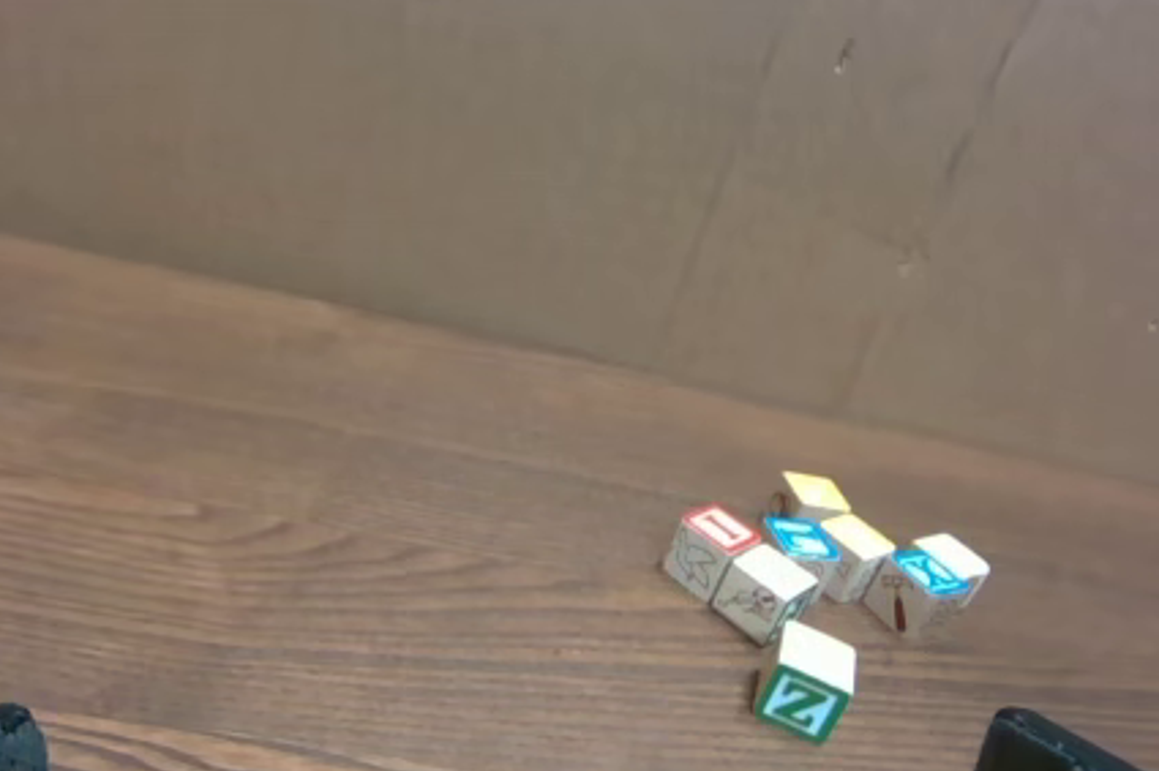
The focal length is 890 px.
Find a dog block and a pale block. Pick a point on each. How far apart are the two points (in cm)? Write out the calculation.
Dog block: at (715, 535), depth ≈ 41.4 cm
Pale block: at (762, 595), depth ≈ 39.3 cm
Difference across the image ≈ 2.9 cm
Depth difference = 41.4 − 39.3 = 2.1 cm
Distance = √(difference across the image² + depth difference²) = √(2.9² + 2.1²) = 3.6 cm
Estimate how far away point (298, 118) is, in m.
0.559
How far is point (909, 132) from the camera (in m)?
0.564
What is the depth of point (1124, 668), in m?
0.459
